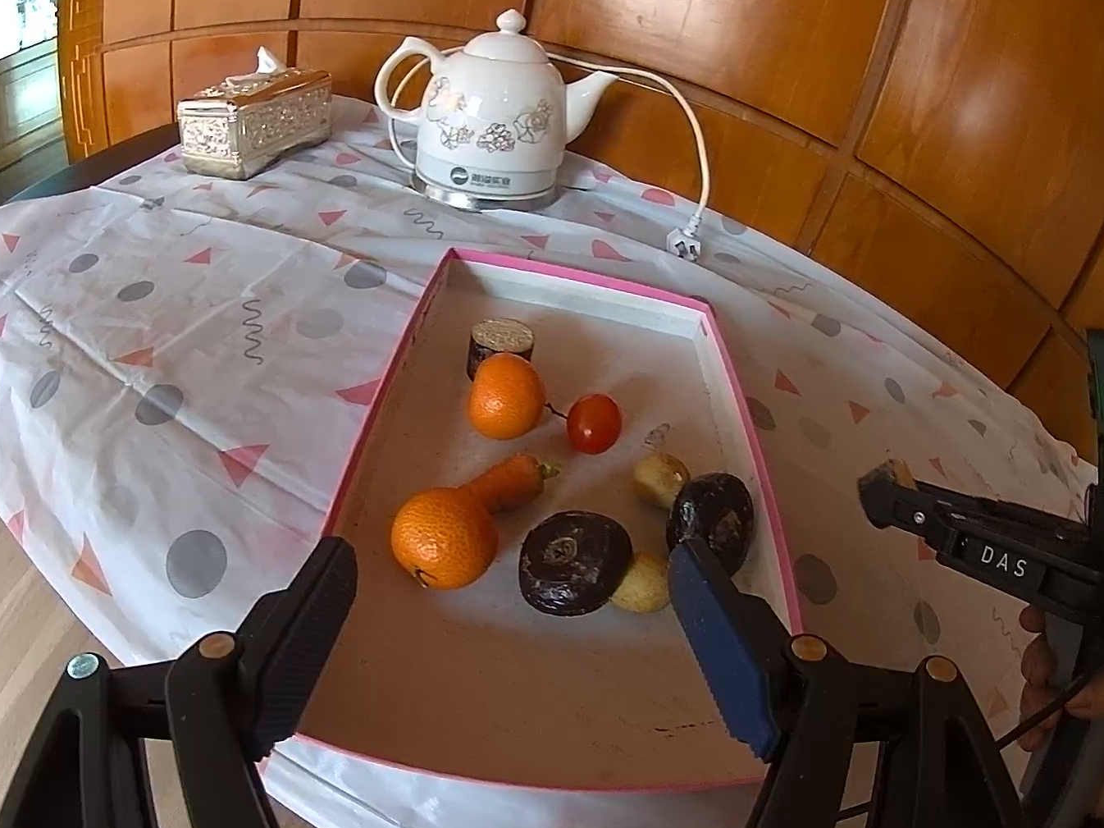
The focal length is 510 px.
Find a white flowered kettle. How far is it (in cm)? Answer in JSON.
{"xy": [499, 114], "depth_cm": 39.4}
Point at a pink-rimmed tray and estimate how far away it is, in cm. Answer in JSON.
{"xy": [472, 684], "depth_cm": 16.4}
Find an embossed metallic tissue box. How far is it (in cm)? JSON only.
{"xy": [234, 129], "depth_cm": 41.5}
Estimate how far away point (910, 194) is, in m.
0.392
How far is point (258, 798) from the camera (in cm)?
3.9
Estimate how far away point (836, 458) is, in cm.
29.8
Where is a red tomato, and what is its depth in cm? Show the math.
Location: (595, 418)
Opposite edges: (593, 393), (593, 454)
Apparent span = 454 - 393 = 61 px
Physical span ≈ 2.9 cm
Distance from the camera = focal length × physical span / apparent span = 510 × 2.9 / 61 = 24.2 cm
